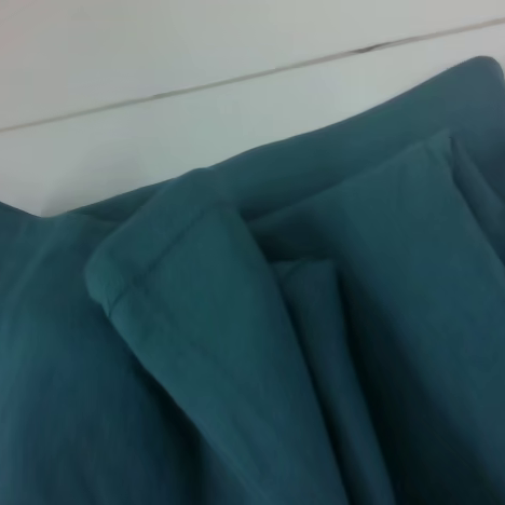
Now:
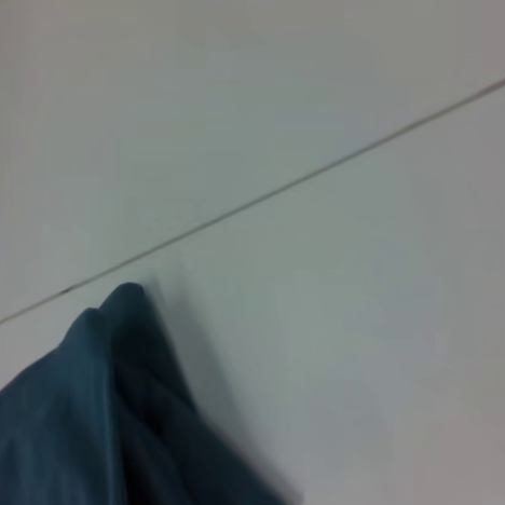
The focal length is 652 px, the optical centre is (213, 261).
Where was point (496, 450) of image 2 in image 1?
out of view
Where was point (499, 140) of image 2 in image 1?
out of view
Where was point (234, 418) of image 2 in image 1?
out of view
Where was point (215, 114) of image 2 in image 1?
out of view
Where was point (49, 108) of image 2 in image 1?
out of view
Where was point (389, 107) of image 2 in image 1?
out of view
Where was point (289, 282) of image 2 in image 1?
out of view
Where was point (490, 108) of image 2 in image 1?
out of view
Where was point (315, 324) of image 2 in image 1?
out of view
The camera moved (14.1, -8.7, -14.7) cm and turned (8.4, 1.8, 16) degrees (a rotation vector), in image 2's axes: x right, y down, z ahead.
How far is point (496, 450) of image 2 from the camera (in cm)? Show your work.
Same point in image 1: out of view, so can't triangulate
Depth ≈ 27.4 cm
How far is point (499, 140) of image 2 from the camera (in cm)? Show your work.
Same point in image 1: out of view, so can't triangulate
Depth ≈ 32.6 cm
